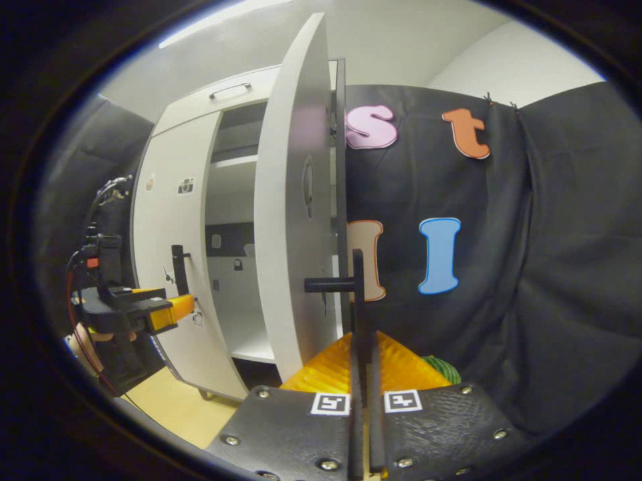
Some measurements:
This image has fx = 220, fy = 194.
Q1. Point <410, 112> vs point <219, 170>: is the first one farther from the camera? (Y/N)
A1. Y

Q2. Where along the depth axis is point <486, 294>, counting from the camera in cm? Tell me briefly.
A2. It's roughly 60.6 cm from the lens.

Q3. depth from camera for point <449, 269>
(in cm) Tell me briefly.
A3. That's 63.2 cm.

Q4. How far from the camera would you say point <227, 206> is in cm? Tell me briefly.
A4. Maybe 68.1 cm.

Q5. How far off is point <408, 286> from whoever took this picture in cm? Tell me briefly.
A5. It's 65.9 cm away.

